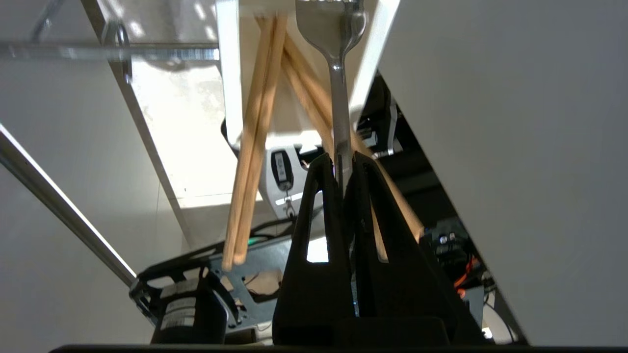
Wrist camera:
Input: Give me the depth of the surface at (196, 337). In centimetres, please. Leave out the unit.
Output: 36.6
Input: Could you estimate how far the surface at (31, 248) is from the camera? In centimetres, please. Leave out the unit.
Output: 37.6
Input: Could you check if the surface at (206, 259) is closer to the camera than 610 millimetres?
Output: yep
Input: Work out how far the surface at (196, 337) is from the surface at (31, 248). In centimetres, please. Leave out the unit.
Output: 22.2
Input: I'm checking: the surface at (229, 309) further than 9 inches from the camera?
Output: yep
